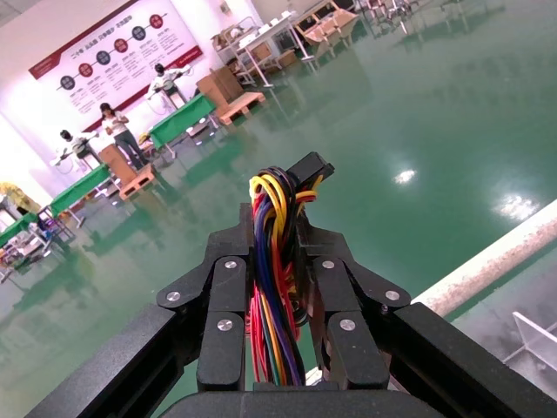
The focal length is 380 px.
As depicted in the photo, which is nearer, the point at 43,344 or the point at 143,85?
the point at 43,344

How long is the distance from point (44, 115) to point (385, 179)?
6.253 meters

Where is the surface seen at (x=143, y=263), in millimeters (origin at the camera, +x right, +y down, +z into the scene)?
(-1163, 466, 3165)

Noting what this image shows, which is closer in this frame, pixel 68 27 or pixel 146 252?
pixel 146 252

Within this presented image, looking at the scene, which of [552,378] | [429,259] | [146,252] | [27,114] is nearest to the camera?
[552,378]

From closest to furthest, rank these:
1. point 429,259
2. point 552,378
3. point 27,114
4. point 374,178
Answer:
point 552,378 → point 429,259 → point 374,178 → point 27,114

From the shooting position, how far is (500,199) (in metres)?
1.708

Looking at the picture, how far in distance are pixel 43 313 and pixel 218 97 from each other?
4.259 meters

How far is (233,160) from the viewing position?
419.2cm

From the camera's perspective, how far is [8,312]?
3911mm

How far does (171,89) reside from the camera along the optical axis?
21.059ft

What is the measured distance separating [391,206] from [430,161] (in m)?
0.413

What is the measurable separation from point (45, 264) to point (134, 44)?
4.203 metres

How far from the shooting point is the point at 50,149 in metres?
6.343

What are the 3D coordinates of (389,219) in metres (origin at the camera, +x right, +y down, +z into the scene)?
(0.558, 0.056, 1.983)

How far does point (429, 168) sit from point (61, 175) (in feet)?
20.778

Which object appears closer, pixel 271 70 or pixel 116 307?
pixel 116 307

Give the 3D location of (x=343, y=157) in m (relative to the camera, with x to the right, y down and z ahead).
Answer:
(0.473, -0.384, 2.871)

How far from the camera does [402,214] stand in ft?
6.450

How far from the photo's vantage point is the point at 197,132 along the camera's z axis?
657.0 centimetres

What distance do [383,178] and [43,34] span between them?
6.417 m

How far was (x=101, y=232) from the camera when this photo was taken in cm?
457.4

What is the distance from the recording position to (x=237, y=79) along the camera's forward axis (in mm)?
7384
